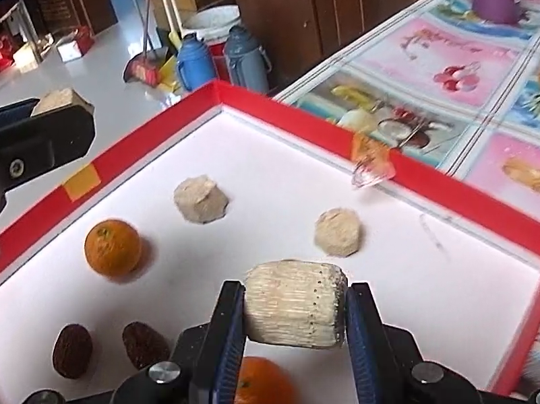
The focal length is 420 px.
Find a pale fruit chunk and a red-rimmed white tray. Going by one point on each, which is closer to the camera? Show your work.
Pale fruit chunk: at (291, 297), depth ≈ 11.0 cm
Red-rimmed white tray: at (460, 270), depth ≈ 19.6 cm
Compare the depths: 11.0 < 19.6
Closer to the camera: pale fruit chunk
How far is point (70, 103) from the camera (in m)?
0.127
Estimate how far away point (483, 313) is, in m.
0.177
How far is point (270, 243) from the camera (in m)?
0.222
